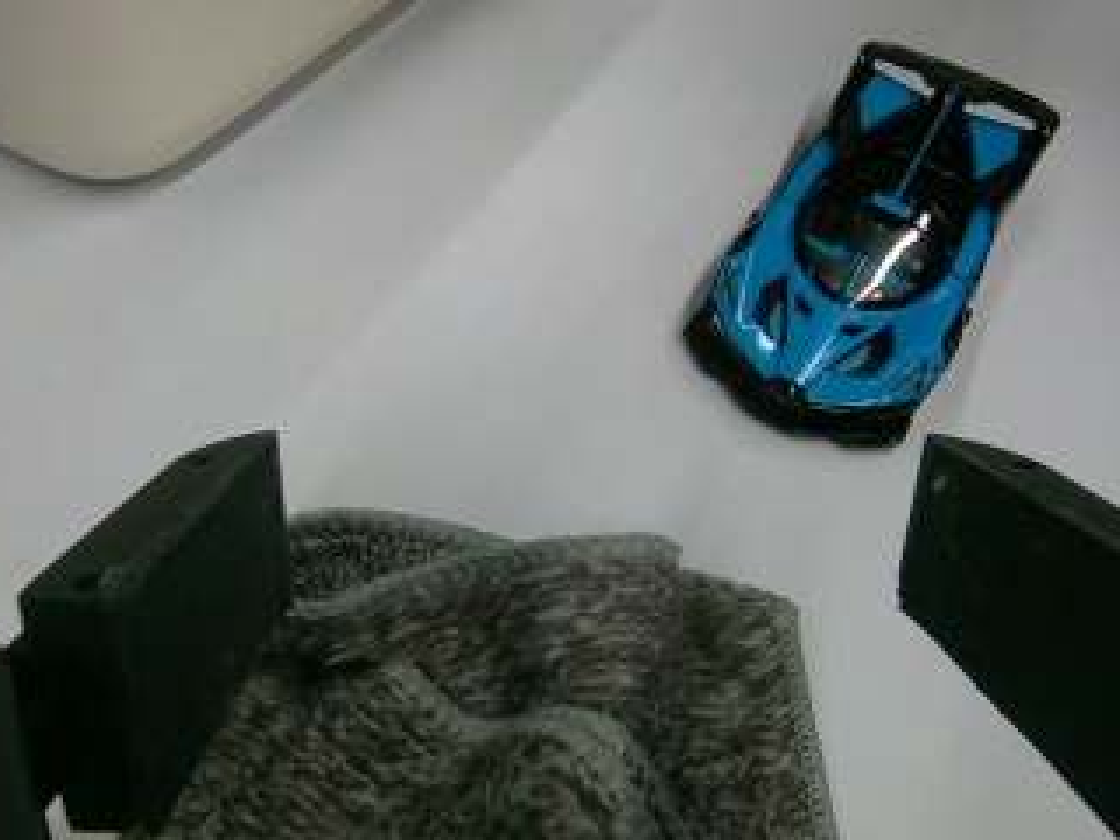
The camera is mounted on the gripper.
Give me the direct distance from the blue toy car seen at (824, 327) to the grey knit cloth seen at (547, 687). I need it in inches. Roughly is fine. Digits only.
5
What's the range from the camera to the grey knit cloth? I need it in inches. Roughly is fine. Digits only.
5
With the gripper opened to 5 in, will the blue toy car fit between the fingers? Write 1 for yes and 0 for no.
1
